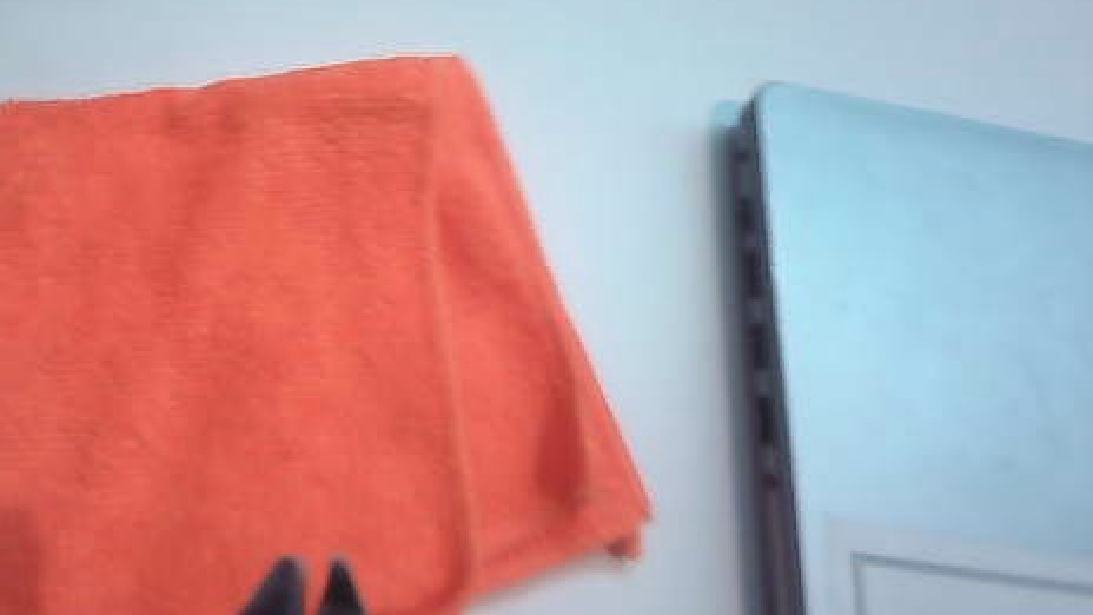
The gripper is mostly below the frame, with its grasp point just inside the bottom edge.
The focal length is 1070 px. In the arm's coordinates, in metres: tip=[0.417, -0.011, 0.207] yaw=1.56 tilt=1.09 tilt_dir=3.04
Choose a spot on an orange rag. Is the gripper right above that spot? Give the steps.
Orange rag: pixel (246, 323)
Where the gripper would land: below the picture
Gap right in the picture ≈ -0.006 m
Gap up in the picture ≈ 0.094 m
Picture right, in the arm's axes = (cos(yaw), sin(yaw)) = (cos(1.56), sin(1.56)) = (0.011, 1.000)
Picture up, in the arm's axes = (-sin(yaw), cos(yaw)) = (-1.000, 0.011)
Move = gap right × picture right + gap up × picture up = -0.006 × (0.011, 1.000) + 0.094 × (-1.000, 0.011) = (-0.094, -0.005) m
Target = tip + move = (0.417, -0.011) + (-0.094, -0.005) = (0.323, -0.016) m
Length of the move = √((-0.094)² + (-0.005)²) = 0.094 m
Lined up (within 0.02 m)? 0.094 ≥ 0.02, so no
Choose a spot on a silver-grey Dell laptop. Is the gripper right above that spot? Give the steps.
Silver-grey Dell laptop: pixel (948, 272)
Where the gripper would land: below the picture
Gap right in the picture ≈ 0.195 m
Gap up in the picture ≈ 0.131 m
Picture right, in the arm's axes = (cos(yaw), sin(yaw)) = (cos(1.56), sin(1.56)) = (0.011, 1.000)
Picture up, in the arm's axes = (-sin(yaw), cos(yaw)) = (-1.000, 0.011)
Move = gap right × picture right + gap up × picture up = 0.195 × (0.011, 1.000) + 0.131 × (-1.000, 0.011) = (-0.129, 0.196) m
Target = tip + move = (0.417, -0.011) + (-0.129, 0.196) = (0.288, 0.185) m
Length of the move = √((-0.129)² + 0.196²) = 0.235 m
Lined up (within 0.02 m)? 0.235 ≥ 0.02, so no
